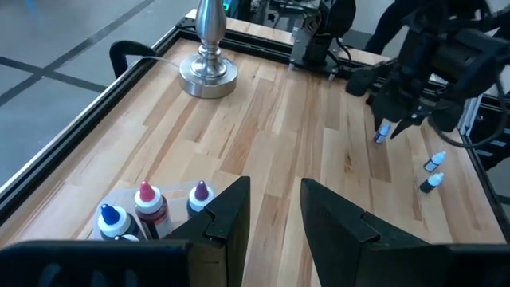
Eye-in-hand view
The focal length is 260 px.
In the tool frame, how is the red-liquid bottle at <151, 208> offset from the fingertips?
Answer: left: 12.4 centimeters, then down: 10.2 centimeters, then forward: 14.1 centimeters
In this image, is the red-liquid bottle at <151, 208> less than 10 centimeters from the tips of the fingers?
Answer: no
